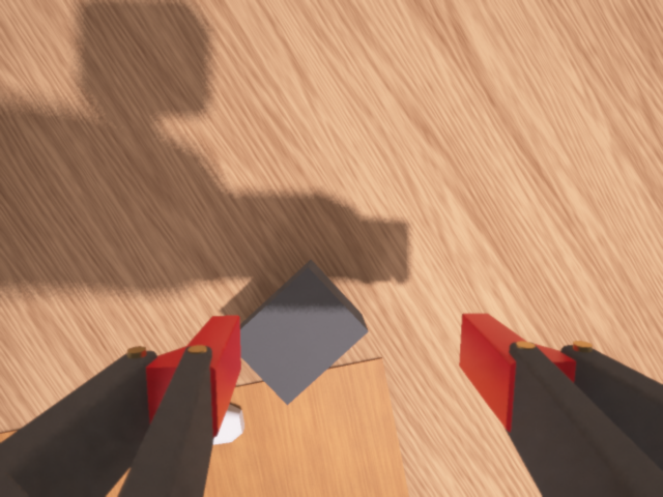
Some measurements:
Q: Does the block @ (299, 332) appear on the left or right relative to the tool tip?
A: left
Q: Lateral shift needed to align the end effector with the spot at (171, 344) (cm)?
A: left 8.9
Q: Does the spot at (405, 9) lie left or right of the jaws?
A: right
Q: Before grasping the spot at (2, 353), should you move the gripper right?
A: No.
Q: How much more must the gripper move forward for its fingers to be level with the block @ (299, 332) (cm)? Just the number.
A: 5.4
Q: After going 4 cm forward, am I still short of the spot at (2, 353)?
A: Yes.
